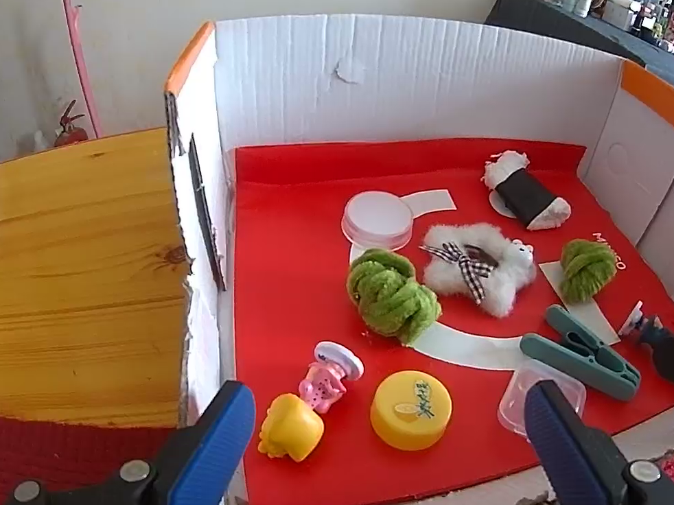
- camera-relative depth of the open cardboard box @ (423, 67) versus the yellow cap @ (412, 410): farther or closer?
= farther
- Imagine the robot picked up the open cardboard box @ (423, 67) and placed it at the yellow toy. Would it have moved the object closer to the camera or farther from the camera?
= closer
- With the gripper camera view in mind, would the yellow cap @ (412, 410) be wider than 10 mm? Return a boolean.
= True
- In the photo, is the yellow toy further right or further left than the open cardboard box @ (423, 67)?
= left
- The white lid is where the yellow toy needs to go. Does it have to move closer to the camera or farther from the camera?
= farther
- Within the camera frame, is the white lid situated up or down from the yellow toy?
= up
